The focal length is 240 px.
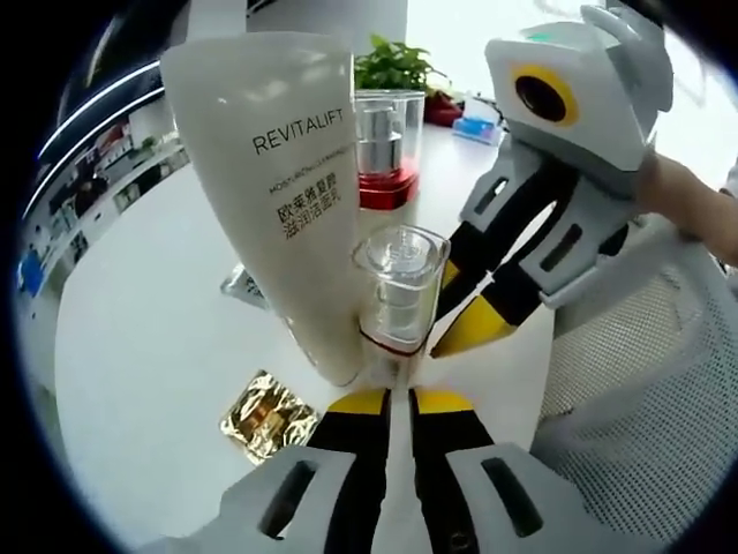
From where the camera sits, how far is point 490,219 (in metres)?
0.117

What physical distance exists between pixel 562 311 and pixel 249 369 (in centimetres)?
30.0

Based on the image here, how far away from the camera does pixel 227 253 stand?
256mm

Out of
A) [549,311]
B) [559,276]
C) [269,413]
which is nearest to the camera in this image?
[559,276]

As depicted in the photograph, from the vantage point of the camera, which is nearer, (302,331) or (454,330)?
(302,331)

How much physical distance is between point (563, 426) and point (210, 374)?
29.6cm

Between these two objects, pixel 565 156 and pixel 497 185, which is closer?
pixel 565 156

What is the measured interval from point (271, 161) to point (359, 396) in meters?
0.093

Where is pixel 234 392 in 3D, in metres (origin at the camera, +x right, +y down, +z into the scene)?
(-0.123, 0.085, 0.149)

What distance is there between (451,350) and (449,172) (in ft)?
1.302

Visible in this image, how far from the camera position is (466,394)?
0.160 meters

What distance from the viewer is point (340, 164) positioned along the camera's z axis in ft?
0.212

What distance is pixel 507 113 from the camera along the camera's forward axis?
0.285 ft

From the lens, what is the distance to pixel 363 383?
161 millimetres

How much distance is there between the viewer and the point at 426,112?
0.755 metres

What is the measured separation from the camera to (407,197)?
102 mm

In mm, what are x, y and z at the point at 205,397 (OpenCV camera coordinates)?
(-153, 93, 141)
